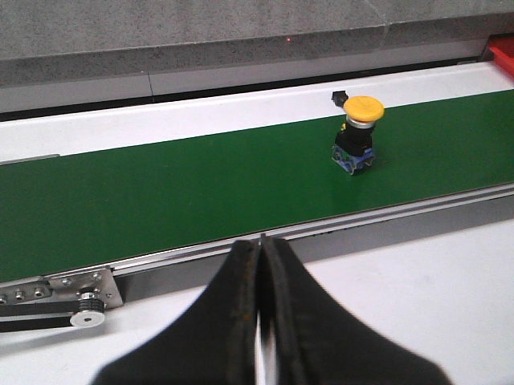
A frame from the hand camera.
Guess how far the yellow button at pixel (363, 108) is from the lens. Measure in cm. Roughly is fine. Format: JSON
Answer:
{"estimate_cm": 37}
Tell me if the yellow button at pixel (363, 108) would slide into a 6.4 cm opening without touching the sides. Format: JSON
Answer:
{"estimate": true}
